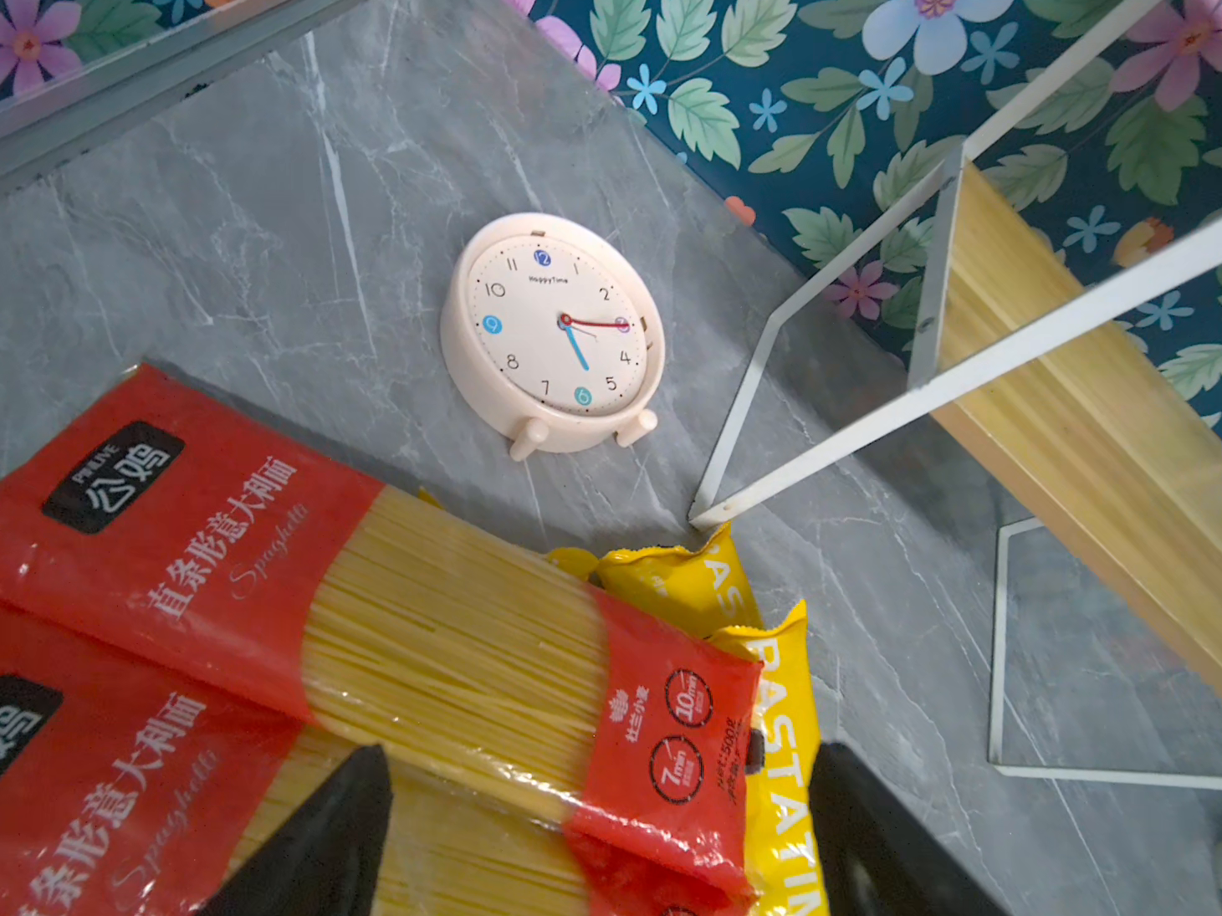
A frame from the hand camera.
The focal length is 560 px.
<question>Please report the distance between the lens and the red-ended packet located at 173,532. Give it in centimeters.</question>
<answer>The depth is 18.7 cm.</answer>
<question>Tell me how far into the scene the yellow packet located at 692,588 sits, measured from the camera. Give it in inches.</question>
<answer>It's about 11.5 in away.</answer>
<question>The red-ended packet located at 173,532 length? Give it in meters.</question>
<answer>0.270 m or so.</answer>
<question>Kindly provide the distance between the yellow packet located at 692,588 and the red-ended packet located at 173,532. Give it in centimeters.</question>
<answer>I'd say 21.9 cm.</answer>
